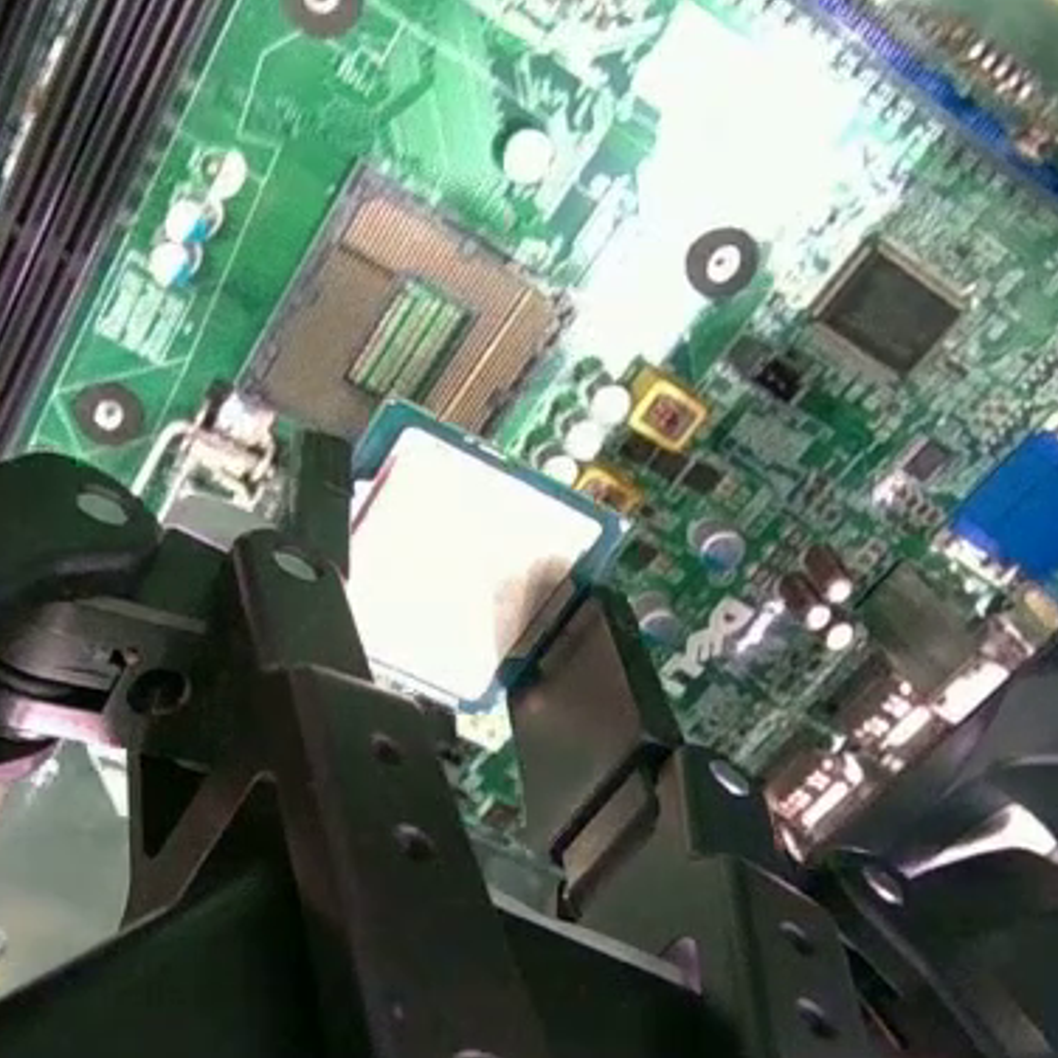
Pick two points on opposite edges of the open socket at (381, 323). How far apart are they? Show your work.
Actual span ≈ 4.0 cm
Edge pixels: (300, 276), (507, 396)
Apparent span = √((507 − 300)² + (396 − 276)²) = 239 px
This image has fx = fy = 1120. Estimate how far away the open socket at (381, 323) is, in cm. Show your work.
Distance from the camera = focal length × actual span / apparent span = 1120 × 4.0 / 239 = 18.7 cm
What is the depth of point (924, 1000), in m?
0.106
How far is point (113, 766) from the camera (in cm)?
21.1
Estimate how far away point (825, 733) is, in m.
0.235
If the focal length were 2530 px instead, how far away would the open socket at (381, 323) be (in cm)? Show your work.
Distance from the camera = focal length × actual span / apparent span = 2530 × 4.0 / 239 = 42.3 cm
